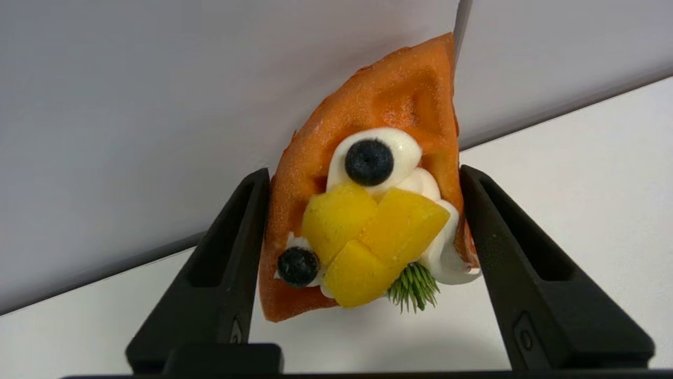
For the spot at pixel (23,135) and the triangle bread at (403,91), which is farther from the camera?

spot at pixel (23,135)

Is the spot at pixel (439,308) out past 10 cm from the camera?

yes

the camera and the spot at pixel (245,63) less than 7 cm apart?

no

